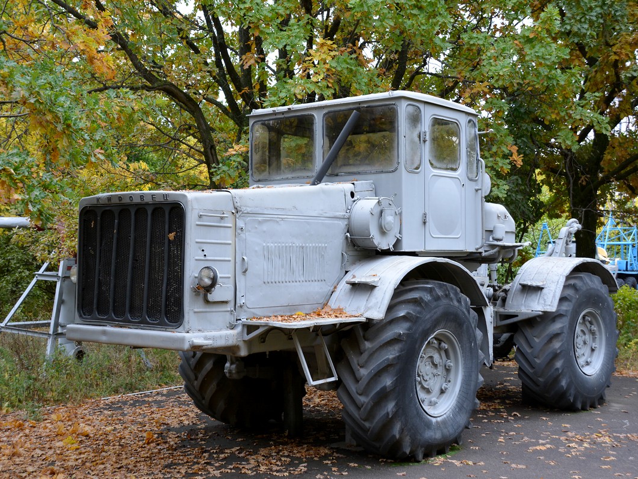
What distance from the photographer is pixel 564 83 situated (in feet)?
36.8

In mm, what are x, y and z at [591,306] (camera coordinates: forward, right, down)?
(8514, 3132, 764)

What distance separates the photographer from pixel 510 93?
12.3 meters

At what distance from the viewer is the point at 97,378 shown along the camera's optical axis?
30.9ft

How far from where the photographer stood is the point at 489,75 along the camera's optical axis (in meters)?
10.8

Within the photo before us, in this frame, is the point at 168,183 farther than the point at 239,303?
Yes

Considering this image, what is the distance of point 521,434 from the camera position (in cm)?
705

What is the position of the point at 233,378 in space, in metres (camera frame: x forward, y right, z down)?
(6.65, -0.76, 1.25)

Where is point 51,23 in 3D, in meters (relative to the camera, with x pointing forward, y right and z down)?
(7.30, -2.64, -2.13)

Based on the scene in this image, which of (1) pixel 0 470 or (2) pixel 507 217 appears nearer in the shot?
(1) pixel 0 470

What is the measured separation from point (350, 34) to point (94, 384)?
6.81 m

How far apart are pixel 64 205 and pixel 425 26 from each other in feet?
18.9

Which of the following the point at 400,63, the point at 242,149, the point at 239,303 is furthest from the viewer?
the point at 400,63

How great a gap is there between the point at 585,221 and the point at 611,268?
12.9 meters

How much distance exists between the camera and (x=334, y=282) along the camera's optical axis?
6.42 metres

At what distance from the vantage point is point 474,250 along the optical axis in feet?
25.4

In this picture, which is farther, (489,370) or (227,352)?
(489,370)

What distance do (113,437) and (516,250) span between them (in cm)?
487

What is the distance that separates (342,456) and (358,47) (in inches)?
317

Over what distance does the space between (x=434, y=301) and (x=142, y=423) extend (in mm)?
3442

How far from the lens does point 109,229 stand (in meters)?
5.81

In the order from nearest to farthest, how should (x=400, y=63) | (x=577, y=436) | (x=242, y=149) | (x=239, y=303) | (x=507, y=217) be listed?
(x=239, y=303), (x=577, y=436), (x=507, y=217), (x=242, y=149), (x=400, y=63)

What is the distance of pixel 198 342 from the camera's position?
519cm
